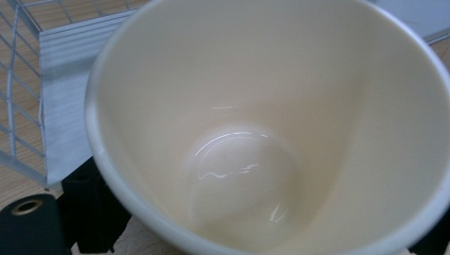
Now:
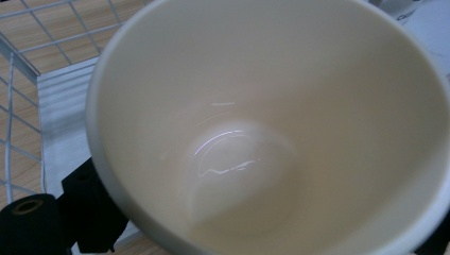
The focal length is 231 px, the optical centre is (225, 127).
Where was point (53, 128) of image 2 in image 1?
[53, 71]
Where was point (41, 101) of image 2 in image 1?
[42, 51]
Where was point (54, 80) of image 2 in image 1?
[56, 34]
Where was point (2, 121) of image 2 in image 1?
[3, 71]
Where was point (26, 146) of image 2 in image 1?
[25, 91]
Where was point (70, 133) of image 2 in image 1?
[69, 76]
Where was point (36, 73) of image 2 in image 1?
[38, 29]
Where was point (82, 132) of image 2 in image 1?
[80, 75]
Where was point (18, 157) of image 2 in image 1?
[18, 100]
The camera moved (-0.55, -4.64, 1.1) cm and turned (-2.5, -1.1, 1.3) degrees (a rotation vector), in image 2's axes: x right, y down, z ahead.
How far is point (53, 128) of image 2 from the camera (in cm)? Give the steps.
Same point in image 1: (53, 71)
Lens distortion: small
With the camera's turn undone = (53, 71) rotated by (2.5, 1.1, -1.3) degrees = (57, 65)
Shift in y = 65 - 128 = -63 px
Pixels from centre = 65 - 127 = -62 px
Depth = (focal length · move down - pixels from centre · move ahead) / shift = (231 · (-4.64) - (-62) · 1.1) / (-63) = (-1071.84 - (-68.2)) / (-63) = -1003.64 / (-63) = 15.9 cm
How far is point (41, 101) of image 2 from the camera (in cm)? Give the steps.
Same point in image 1: (42, 51)
Lens distortion: small
With the camera's turn undone = (42, 51) rotated by (2.5, 1.1, -1.3) degrees = (45, 45)
Shift in y = 45 - 101 = -56 px
Pixels from centre = 45 - 127 = -82 px
Depth = (focal length · move down - pixels from centre · move ahead) / shift = (231 · (-4.64) - (-82) · 1.1) / (-56) = (-1071.84 - (-90.2)) / (-56) = -981.64 / (-56) = 17.5 cm
